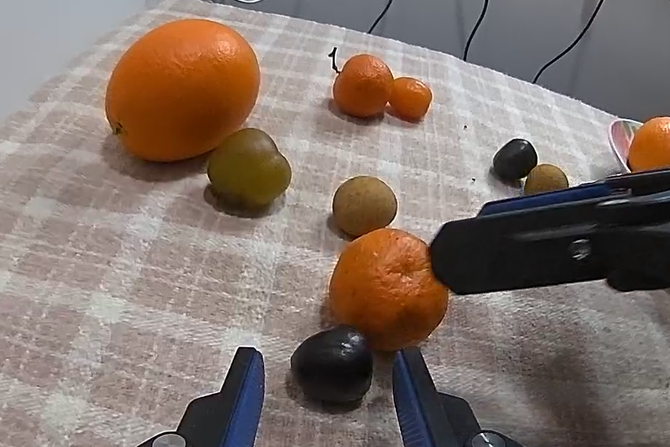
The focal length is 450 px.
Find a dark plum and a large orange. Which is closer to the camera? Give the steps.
Dark plum: pixel (332, 364), depth ≈ 11.9 cm
Large orange: pixel (183, 89), depth ≈ 16.5 cm
Compare the depths: 11.9 < 16.5
Answer: dark plum
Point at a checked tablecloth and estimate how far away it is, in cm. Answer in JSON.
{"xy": [47, 286], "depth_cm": 13.5}
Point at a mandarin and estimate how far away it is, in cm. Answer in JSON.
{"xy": [387, 287], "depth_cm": 13.0}
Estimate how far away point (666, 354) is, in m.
0.169
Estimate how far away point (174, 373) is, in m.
0.127
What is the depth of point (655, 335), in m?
0.176
